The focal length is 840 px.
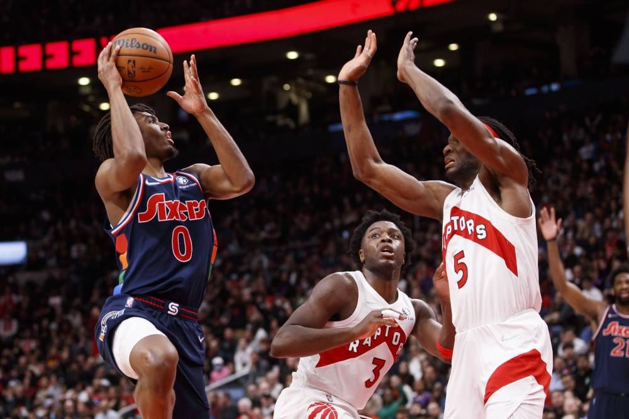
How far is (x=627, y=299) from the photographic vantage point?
22.7ft

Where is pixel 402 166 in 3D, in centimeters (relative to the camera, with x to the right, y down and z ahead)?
(223, -109, 2128)

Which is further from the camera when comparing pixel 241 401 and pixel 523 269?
pixel 241 401

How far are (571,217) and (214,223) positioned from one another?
12.3 m

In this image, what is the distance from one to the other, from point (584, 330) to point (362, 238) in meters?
6.79

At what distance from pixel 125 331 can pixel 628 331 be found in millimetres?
4240

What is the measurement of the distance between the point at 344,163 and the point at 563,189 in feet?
26.0

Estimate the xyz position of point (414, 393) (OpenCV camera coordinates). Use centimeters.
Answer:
(139, 256, 1175)

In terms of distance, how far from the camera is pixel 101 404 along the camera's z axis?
14.6 meters

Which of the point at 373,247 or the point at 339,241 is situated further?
the point at 339,241

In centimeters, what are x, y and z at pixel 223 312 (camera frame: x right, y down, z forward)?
(-193, 220, 1794)

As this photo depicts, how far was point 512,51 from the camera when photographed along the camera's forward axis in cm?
2636

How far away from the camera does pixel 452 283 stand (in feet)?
14.6

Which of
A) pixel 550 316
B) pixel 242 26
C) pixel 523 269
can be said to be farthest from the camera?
pixel 242 26

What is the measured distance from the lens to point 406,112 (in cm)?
2391

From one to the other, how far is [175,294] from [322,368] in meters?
1.04

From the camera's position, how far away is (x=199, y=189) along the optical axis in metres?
5.40

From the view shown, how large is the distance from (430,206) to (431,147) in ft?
54.8

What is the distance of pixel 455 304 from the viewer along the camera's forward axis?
4.41m

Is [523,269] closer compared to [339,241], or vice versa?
[523,269]

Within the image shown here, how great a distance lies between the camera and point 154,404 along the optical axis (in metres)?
4.50

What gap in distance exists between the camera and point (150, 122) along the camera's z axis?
5.39 meters

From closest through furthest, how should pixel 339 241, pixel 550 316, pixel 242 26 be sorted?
1. pixel 550 316
2. pixel 339 241
3. pixel 242 26
